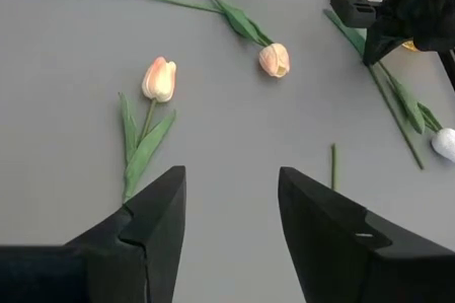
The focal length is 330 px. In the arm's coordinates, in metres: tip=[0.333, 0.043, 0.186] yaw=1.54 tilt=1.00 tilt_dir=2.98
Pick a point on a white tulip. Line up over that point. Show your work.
White tulip: pixel (452, 145)
Spot straight below the gripper: (170, 281)
Offset right in the image ≈ 0.328 m
Offset up in the image ≈ 0.156 m
Image right, in the arm's axes = (cos(yaw), sin(yaw)) = (cos(1.54), sin(1.54)) = (0.031, 1.000)
Image up, in the arm's axes = (-sin(yaw), cos(yaw)) = (-1.000, 0.031)
Move = offset right × image right + offset up × image up = 0.328 × (0.031, 1.000) + 0.156 × (-1.000, 0.031) = (-0.146, 0.333) m
Target = tip + move = (0.333, 0.043) + (-0.146, 0.333) = (0.187, 0.376) m
Distance to move = √((-0.146)² + 0.333²) = 0.364 m
Lined up before moving (within 0.02 m)? 0.364 ≥ 0.02, so no
